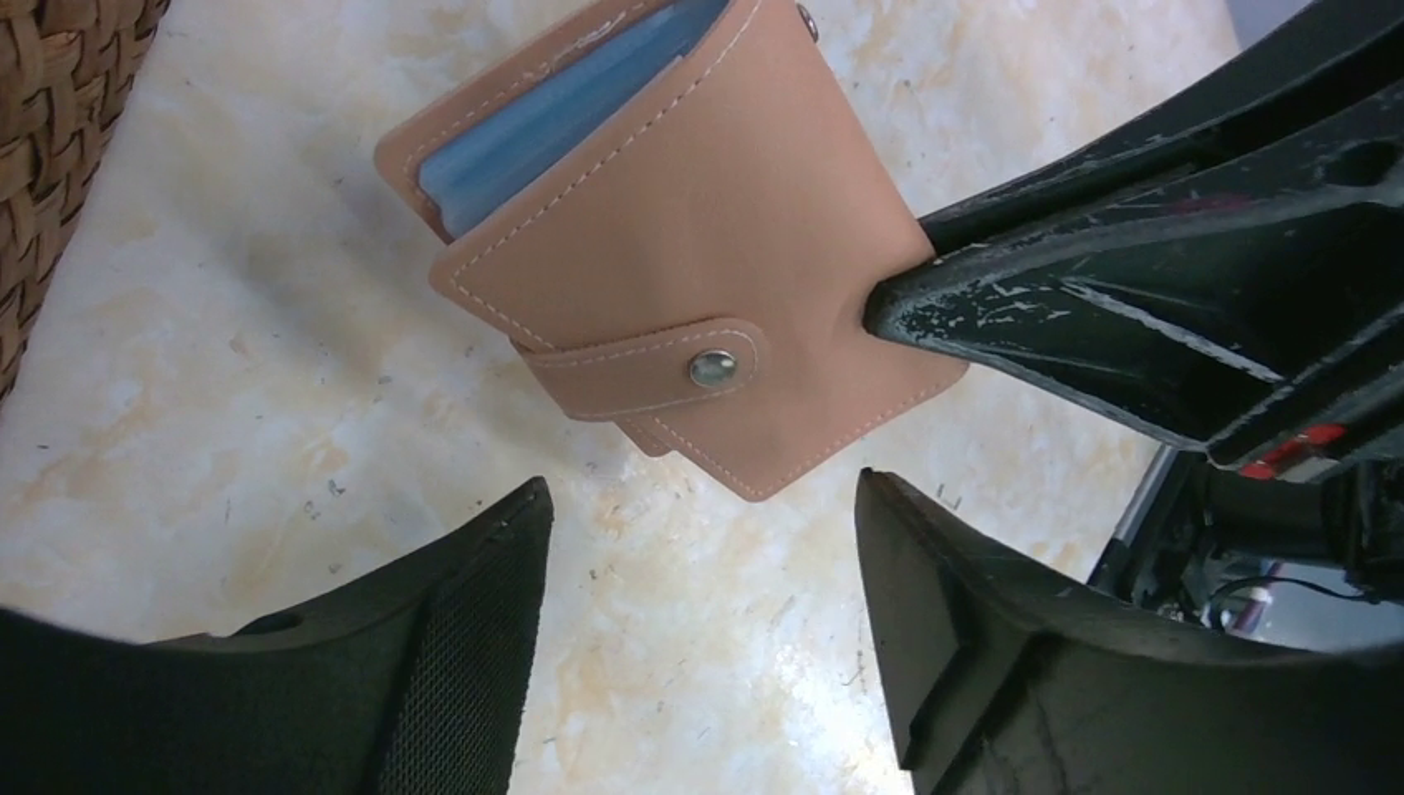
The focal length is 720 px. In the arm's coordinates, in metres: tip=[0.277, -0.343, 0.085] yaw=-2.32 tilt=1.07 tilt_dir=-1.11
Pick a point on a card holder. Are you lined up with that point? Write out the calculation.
Card holder: at (646, 183)
Going straight down, the gripper lands at: (585, 482)
Error right in the picture ≈ -0.031 m, ignoring height (the point only appears right of the landing spot because of the viewpoint)
Error up in the picture ≈ 0.050 m
Picture right, in the arm's axes = (cos(yaw), sin(yaw)) = (cos(-2.32), sin(-2.32)) = (-0.681, -0.732)
Picture up, in the arm's axes = (-sin(yaw), cos(yaw)) = (0.732, -0.681)
Move = error right × picture right + error up × picture up = -0.031 × (-0.681, -0.732) + 0.050 × (0.732, -0.681) = (0.058, -0.011) m
Target = tip + move = (0.277, -0.343) + (0.058, -0.011) = (0.335, -0.354) m
Distance to move = √(0.058² + (-0.011)²) = 0.059 m
Lined up (within 0.02 m)? 0.059 ≥ 0.02, so no
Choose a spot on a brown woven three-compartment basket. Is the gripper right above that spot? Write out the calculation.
Brown woven three-compartment basket: at (75, 42)
Going straight down, the gripper lands at: (585, 482)
Error right in the picture ≈ -0.109 m
Error up in the picture ≈ 0.073 m
Picture right, in the arm's axes = (cos(yaw), sin(yaw)) = (cos(-2.32), sin(-2.32)) = (-0.681, -0.732)
Picture up, in the arm's axes = (-sin(yaw), cos(yaw)) = (0.732, -0.681)
Move = error right × picture right + error up × picture up = -0.109 × (-0.681, -0.732) + 0.073 × (0.732, -0.681) = (0.128, 0.030) m
Target = tip + move = (0.277, -0.343) + (0.128, 0.030) = (0.405, -0.313) m
Distance to move = √(0.128² + 0.030²) = 0.131 m
Lined up (within 0.02 m)? 0.131 ≥ 0.02, so no
